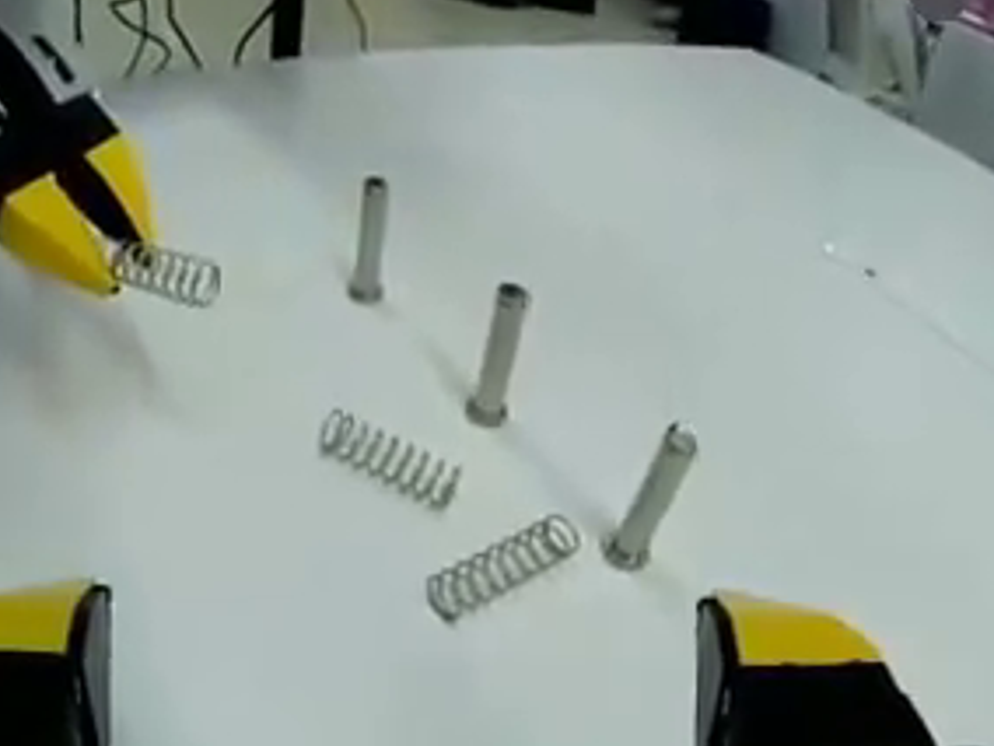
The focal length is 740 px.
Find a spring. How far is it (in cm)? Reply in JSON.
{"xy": [372, 450], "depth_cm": 26.7}
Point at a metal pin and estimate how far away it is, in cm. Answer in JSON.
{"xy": [628, 544], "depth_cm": 22.7}
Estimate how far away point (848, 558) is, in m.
0.233
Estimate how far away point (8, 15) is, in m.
0.249
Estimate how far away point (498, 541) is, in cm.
23.8
